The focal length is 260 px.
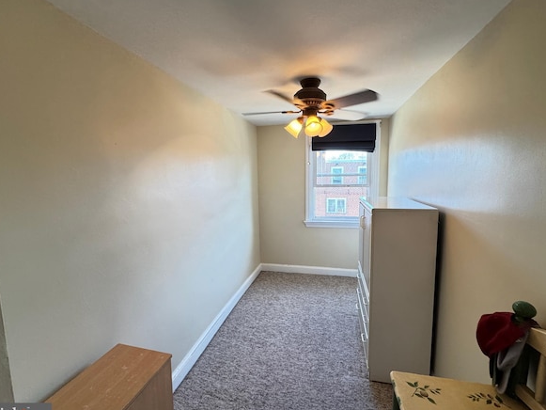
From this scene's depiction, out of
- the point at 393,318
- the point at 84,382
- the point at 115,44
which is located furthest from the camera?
the point at 393,318

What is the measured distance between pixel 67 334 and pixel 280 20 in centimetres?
173

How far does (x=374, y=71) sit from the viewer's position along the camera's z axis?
5.93ft

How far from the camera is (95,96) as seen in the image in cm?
132

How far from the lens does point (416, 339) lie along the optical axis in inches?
74.7

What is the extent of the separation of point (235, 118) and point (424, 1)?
230 cm

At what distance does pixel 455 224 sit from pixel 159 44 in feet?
6.65

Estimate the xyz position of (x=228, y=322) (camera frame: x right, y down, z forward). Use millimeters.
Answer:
(-463, 1240, 2795)

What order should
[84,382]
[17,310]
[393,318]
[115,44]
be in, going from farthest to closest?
[393,318] > [115,44] > [84,382] > [17,310]

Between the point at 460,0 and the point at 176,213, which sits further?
the point at 176,213

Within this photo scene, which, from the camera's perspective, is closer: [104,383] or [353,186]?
[104,383]

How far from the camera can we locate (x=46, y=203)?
1.11m

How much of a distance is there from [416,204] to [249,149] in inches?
88.7

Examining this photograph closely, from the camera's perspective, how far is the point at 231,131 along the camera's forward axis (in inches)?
117

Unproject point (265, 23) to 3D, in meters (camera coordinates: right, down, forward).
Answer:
(-0.03, -0.86, 1.22)

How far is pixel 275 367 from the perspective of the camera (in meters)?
2.13

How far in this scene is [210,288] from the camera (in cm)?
255

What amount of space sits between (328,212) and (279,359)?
220cm

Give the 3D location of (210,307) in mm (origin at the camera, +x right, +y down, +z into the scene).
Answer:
(-599, 986, 2529)

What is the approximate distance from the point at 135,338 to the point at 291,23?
6.37 ft

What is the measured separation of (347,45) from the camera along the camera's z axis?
1.42 m

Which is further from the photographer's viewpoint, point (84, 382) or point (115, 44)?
point (115, 44)

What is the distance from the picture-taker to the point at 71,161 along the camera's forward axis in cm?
121
